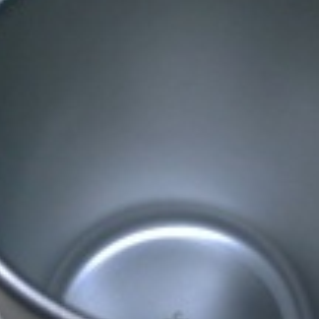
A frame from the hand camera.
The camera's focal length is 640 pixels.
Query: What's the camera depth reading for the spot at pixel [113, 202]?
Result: 15.4 cm
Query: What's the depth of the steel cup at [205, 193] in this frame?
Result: 15.6 cm
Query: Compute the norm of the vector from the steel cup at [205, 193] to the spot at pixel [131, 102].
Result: 3.1 cm
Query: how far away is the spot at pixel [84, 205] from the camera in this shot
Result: 15.0 cm
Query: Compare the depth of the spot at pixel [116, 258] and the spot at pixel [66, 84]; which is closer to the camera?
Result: the spot at pixel [66, 84]
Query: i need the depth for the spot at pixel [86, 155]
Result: 14.3 cm
